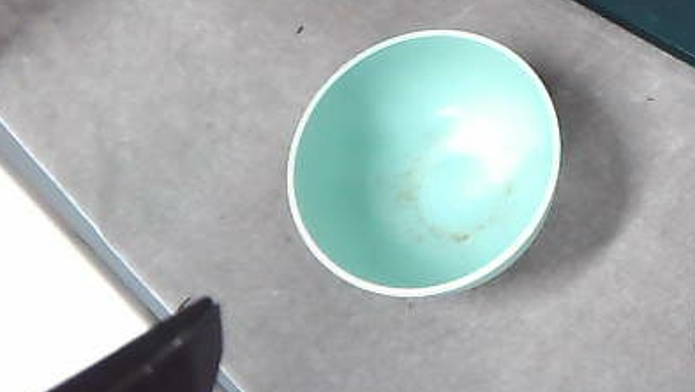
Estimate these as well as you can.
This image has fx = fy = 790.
- Ignoring left-right and up-down, how far ahead of the fingers along the gripper's pointing direction is the teal bowl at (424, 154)?
- About 0.258 metres
- The teal bowl sideways from the fingers: how far?
- Left: 0.018 metres
